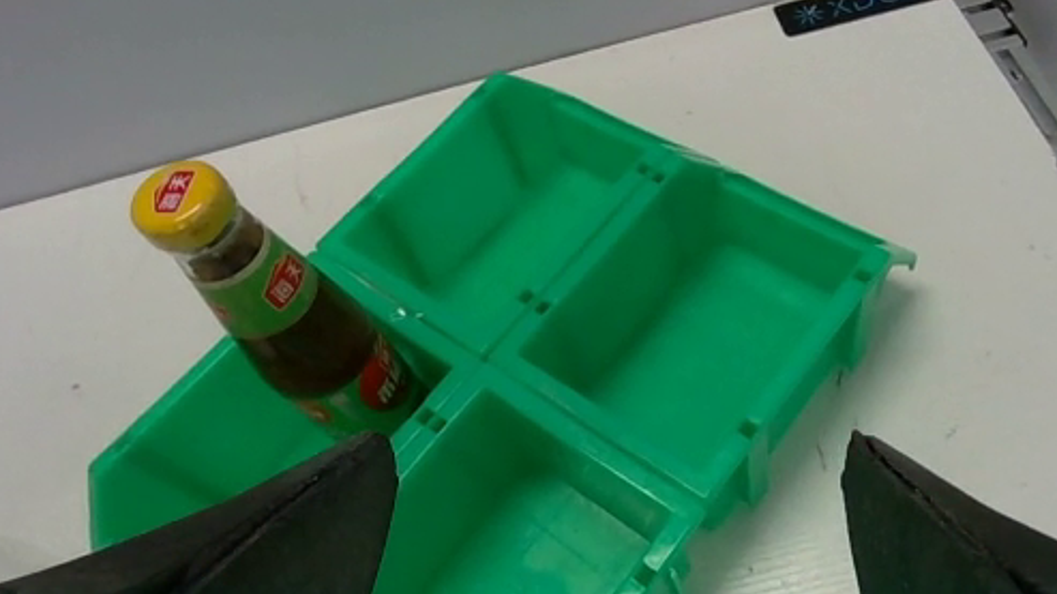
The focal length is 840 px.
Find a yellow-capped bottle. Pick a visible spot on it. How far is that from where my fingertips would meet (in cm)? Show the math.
Where the fingertips would meet: at (616, 455), depth ~ 14.9 cm
Yellow-capped bottle: at (311, 339), depth ~ 34.6 cm
Forward = object depth - fingertip depth = 34.6 - 14.9 = 19.7 cm
Right of the fingertips ~ -13.4 cm
Down from the fingertips ~ -2.6 cm
Total distance = sqrt(forward**2 + right**2 + down**2) = sqrt(19.7**2 + (-13.4)**2 + (-2.6)**2) = 24.0 cm
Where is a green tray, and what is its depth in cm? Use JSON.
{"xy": [620, 312], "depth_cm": 43.4}
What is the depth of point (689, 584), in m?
0.390
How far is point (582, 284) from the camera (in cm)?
39.0
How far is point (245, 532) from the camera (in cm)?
9.9
